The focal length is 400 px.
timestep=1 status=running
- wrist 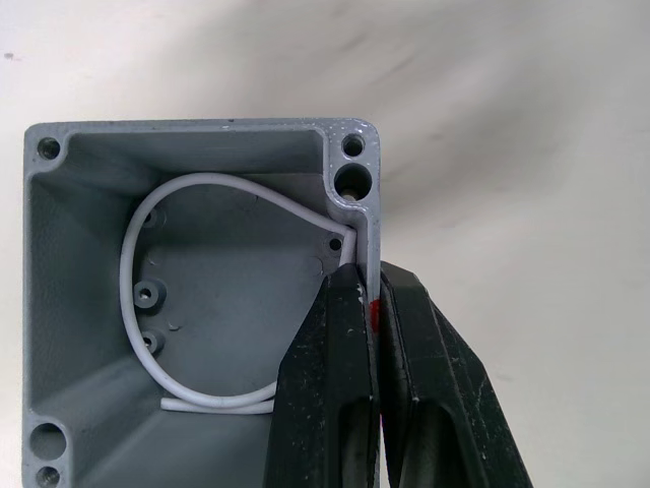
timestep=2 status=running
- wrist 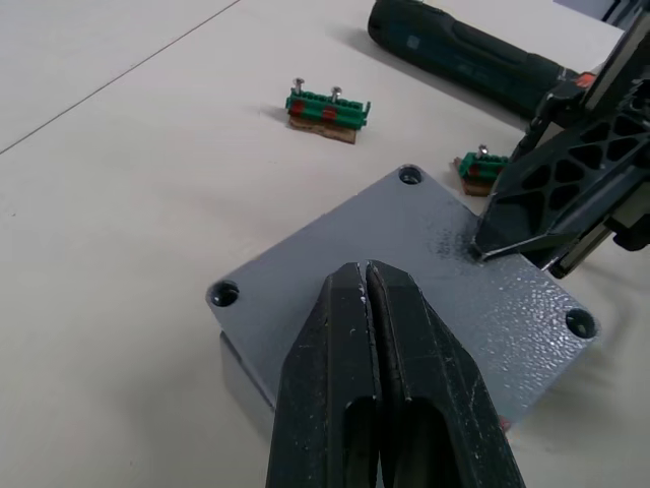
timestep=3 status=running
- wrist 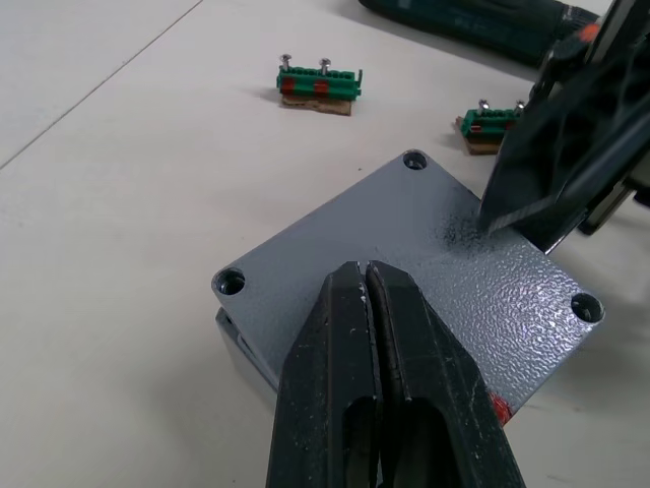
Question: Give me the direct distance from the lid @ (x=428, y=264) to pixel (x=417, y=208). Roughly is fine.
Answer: 19 mm

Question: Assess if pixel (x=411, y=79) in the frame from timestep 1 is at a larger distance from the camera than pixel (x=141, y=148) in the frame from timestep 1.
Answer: Yes

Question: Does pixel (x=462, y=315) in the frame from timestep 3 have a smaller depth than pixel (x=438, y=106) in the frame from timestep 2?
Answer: Yes

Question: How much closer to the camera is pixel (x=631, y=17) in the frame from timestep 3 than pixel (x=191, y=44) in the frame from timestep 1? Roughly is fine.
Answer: 33 mm

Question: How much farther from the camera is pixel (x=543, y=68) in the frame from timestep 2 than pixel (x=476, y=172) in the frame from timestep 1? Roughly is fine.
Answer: 151 mm

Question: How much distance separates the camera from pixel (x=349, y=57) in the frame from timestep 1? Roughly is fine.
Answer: 138 mm

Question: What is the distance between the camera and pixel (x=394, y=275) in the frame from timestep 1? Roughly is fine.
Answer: 82 mm

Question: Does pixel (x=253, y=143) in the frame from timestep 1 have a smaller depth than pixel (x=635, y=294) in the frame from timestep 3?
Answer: Yes

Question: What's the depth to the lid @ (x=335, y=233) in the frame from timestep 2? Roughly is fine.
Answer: 121 mm

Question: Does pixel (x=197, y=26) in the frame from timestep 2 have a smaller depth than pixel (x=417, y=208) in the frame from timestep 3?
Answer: No

